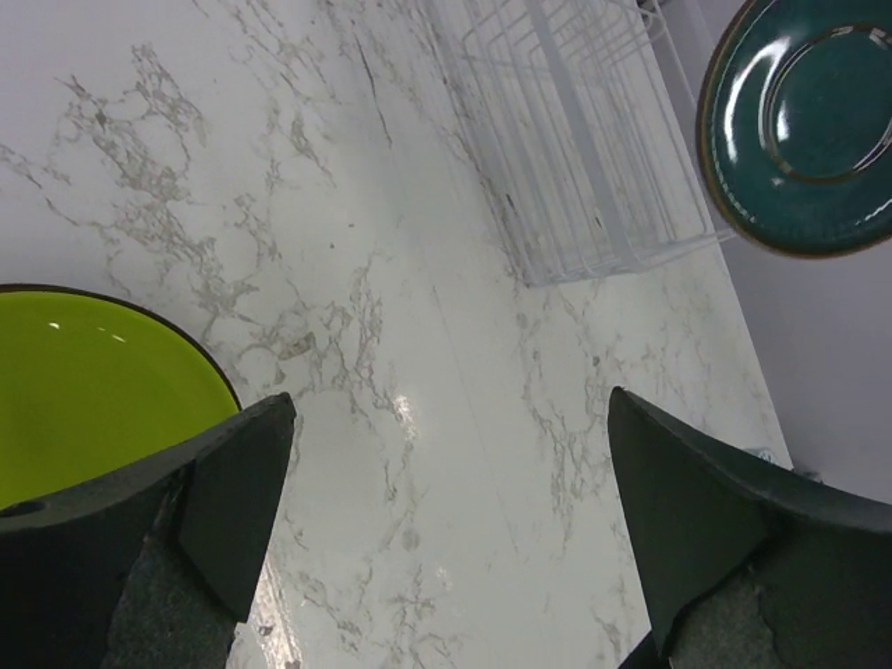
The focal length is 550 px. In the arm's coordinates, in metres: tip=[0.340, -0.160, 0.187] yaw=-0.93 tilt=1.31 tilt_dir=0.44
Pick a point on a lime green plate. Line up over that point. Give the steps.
Lime green plate: at (106, 386)
Spot straight below the gripper: (245, 469)
Gap right in the image ≈ -0.071 m
Gap up in the image ≈ 0.029 m
Image right, in the arm's axes = (cos(yaw), sin(yaw)) = (cos(-0.93), sin(-0.93)) = (0.598, -0.802)
Image up, in the arm's axes = (-sin(yaw), cos(yaw)) = (0.802, 0.598)
Move = gap right × image right + gap up × image up = -0.071 × (0.598, -0.802) + 0.029 × (0.802, 0.598) = (-0.019, 0.074) m
New position = tip + move = (0.340, -0.160) + (-0.019, 0.074) = (0.321, -0.086) m
Length of the move = √((-0.019)² + 0.074²) = 0.076 m
Lined up already (within 0.02 m)? 0.076 ≥ 0.02, so no
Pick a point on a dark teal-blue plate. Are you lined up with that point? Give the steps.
Dark teal-blue plate: at (795, 119)
Spot straight below the gripper: (245, 469)
Gap right in the image ≈ 0.158 m
Gap up in the image ≈ 0.147 m
Image right, in the arm's axes = (cos(yaw), sin(yaw)) = (cos(-0.93), sin(-0.93)) = (0.598, -0.802)
Image up, in the arm's axes = (-sin(yaw), cos(yaw)) = (0.802, 0.598)
Move = gap right × image right + gap up × image up = 0.158 × (0.598, -0.802) + 0.147 × (0.802, 0.598) = (0.212, -0.039) m
New position = tip + move = (0.340, -0.160) + (0.212, -0.039) = (0.552, -0.199) m
Length of the move = √(0.212² + (-0.039)²) = 0.216 m
Lined up (within 0.02 m)? 0.216 ≥ 0.02, so no
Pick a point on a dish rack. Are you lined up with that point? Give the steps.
Dish rack: at (559, 152)
Spot straight below the gripper: (245, 469)
Gap right in the image ≈ 0.260 m
Gap up in the image ≈ 0.325 m
Image right, in the arm's axes = (cos(yaw), sin(yaw)) = (cos(-0.93), sin(-0.93)) = (0.598, -0.802)
Image up, in the arm's axes = (-sin(yaw), cos(yaw)) = (0.802, 0.598)
Move = gap right × image right + gap up × image up = 0.260 × (0.598, -0.802) + 0.325 × (0.802, 0.598) = (0.416, -0.014) m
New position = tip + move = (0.340, -0.160) + (0.416, -0.014) = (0.756, -0.174) m
Length of the move = √(0.416² + (-0.014)²) = 0.416 m
Lined up (within 0.02 m)? 0.416 ≥ 0.02, so no
